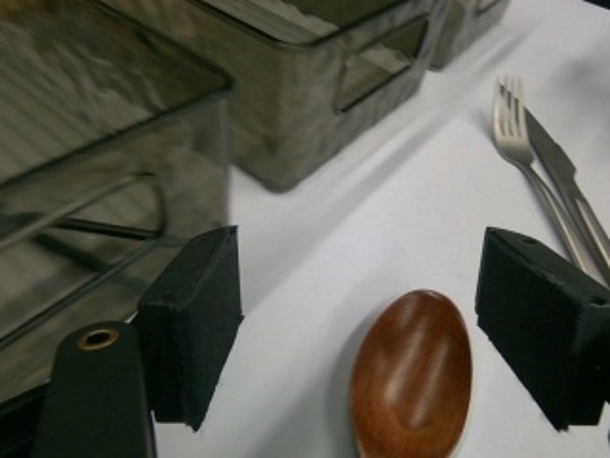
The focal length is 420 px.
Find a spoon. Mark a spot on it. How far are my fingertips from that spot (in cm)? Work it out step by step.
Where the fingertips would meet: at (359, 256), depth: about 11.4 cm
Spoon: at (412, 373), depth: about 14.0 cm
Ahead = object depth - fingertip depth = 14.0 - 11.4 = 2.6 cm
Right of the fingertips: about 2.0 cm
Down from the fingertips: about 4.1 cm
Distance = sqrt(ahead^2 + right^2 + down^2) = sqrt(2.6^2 + 2.0^2 + 4.1^2) = 5.3 cm
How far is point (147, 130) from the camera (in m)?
0.113
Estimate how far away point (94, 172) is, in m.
0.106
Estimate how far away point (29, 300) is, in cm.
15.5
